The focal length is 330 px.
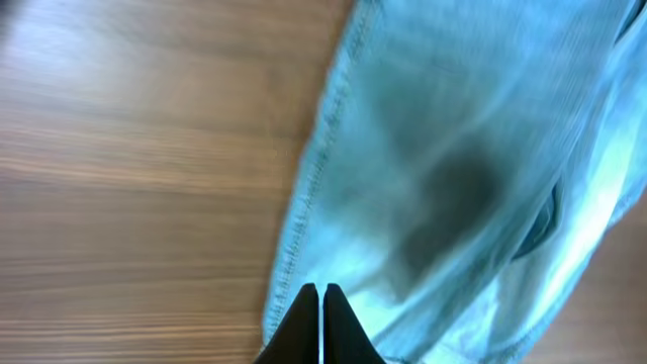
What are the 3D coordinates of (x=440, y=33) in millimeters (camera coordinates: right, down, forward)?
(90, -116, 253)

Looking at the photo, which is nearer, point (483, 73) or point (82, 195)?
point (82, 195)

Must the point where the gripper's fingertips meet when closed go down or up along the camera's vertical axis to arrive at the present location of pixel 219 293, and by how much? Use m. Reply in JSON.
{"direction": "down", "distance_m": 0.066}

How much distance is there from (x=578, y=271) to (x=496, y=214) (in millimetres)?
186

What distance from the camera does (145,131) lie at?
0.229m

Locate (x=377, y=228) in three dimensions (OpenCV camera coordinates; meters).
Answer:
(0.050, 0.042, 0.308)

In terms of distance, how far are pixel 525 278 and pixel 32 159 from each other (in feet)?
1.591

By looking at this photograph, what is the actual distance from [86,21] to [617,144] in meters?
0.484

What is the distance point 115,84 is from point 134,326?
20.5 centimetres

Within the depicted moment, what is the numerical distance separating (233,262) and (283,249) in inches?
1.77

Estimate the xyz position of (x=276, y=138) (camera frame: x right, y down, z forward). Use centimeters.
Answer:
(-3.7, -3.5, 25.4)

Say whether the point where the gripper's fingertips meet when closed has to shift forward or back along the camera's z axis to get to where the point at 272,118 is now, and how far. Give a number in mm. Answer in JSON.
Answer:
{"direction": "forward", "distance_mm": 152}

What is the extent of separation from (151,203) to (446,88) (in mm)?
253

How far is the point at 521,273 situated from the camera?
0.384 metres

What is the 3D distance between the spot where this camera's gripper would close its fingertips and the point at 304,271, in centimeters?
21.8

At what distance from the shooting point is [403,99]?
267 millimetres

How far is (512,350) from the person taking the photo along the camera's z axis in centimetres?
42.9

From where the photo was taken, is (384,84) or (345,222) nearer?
(384,84)

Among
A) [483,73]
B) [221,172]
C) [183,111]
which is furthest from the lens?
[483,73]

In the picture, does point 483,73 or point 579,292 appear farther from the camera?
point 579,292

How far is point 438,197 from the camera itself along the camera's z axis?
0.312m

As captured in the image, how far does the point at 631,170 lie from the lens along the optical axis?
36.8 cm

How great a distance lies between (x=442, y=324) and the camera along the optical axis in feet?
1.230

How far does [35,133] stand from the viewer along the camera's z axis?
212mm

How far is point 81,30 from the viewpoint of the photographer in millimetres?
198

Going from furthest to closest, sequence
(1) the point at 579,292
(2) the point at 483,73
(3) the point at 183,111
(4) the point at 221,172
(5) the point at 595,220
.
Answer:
1. (1) the point at 579,292
2. (5) the point at 595,220
3. (2) the point at 483,73
4. (4) the point at 221,172
5. (3) the point at 183,111

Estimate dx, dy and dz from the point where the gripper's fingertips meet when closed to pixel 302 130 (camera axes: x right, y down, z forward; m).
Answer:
(-0.016, -0.074, 0.162)
